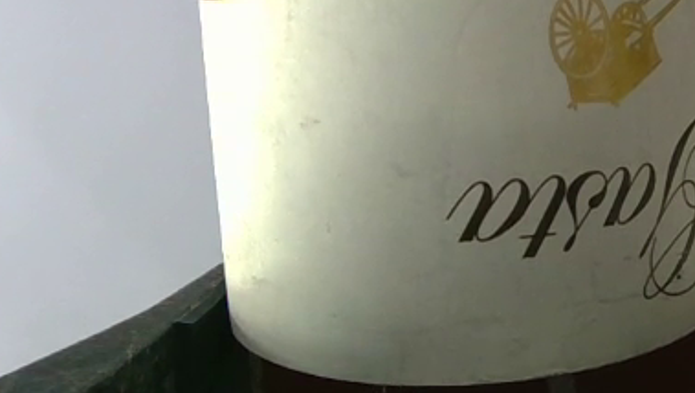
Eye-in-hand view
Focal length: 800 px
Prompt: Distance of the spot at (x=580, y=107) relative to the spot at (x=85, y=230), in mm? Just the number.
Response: 907

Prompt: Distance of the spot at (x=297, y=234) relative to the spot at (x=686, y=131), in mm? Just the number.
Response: 47

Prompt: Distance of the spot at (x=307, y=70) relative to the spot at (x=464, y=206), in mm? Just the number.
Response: 23

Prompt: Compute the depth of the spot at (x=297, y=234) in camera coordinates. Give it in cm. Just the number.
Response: 9.3

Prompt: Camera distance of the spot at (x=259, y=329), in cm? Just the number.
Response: 10.2

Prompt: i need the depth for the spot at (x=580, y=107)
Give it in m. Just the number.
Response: 0.083

